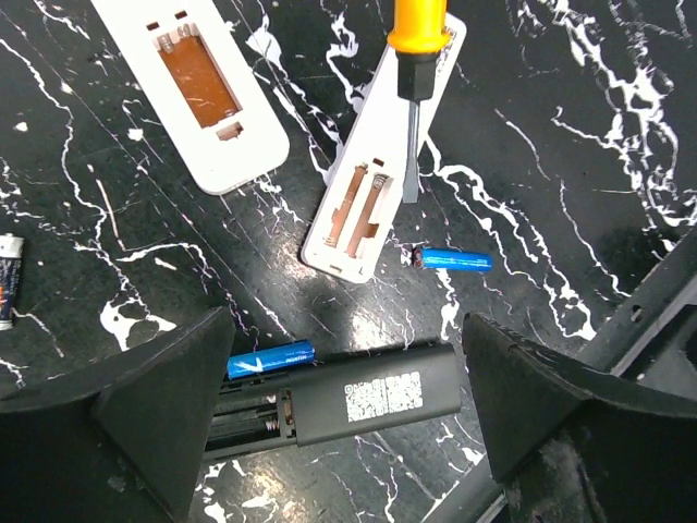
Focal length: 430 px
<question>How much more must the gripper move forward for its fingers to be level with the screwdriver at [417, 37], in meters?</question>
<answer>0.051 m</answer>
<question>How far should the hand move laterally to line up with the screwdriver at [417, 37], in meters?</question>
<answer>right 0.022 m</answer>
